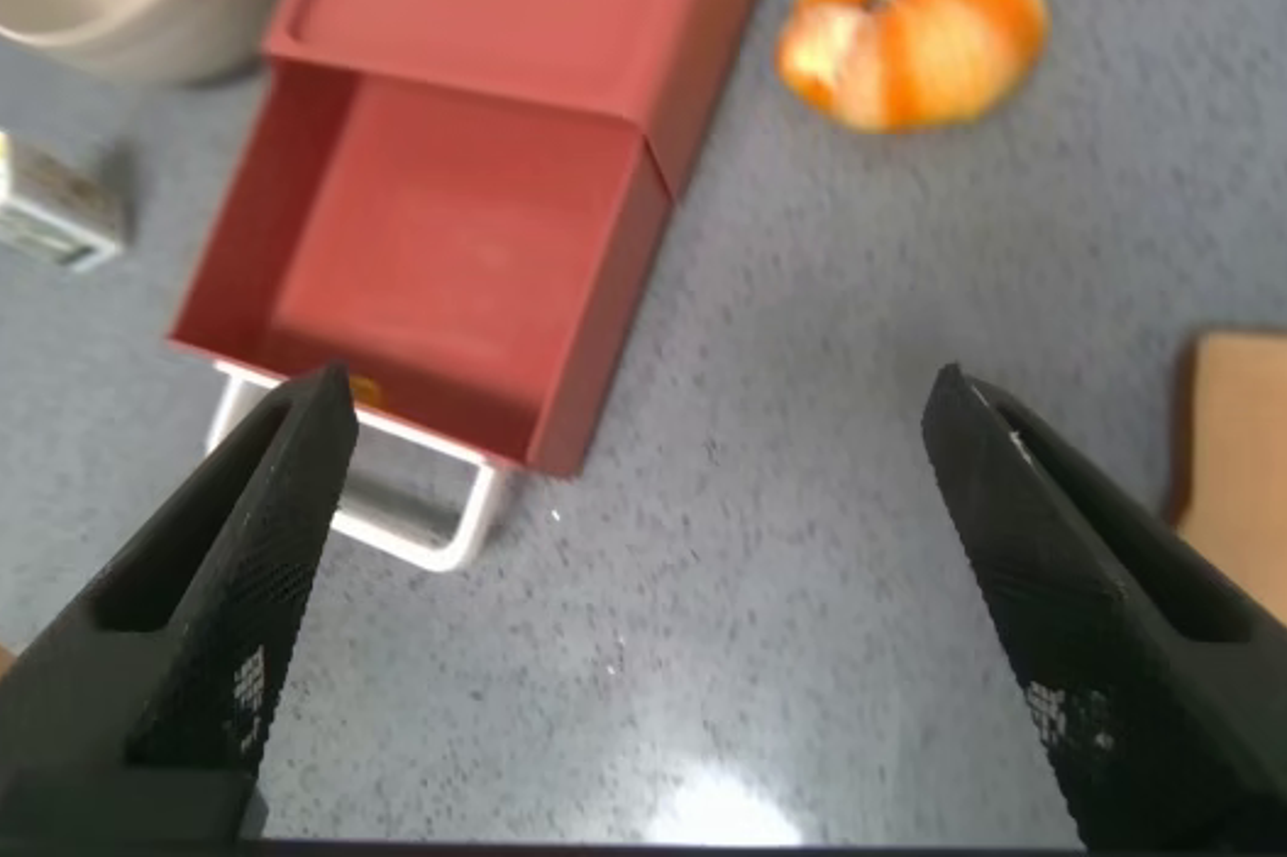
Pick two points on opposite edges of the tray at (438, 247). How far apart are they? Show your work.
Actual size: about 20.5 cm
Edges: (248, 146), (642, 292)
Size in the image = sqrt((642 - 248)^2 + (292 - 146)^2) = 420 px
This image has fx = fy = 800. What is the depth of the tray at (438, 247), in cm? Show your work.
Distance from the camera = focal length * actual size / size in the image = 800 * 20.5 / 420 = 39.0 cm
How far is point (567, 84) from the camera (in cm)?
31.2
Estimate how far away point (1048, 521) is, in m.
0.09
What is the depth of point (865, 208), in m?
0.35
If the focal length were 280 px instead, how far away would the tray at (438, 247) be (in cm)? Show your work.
Distance from the camera = focal length * actual size / size in the image = 280 * 20.5 / 420 = 13.7 cm
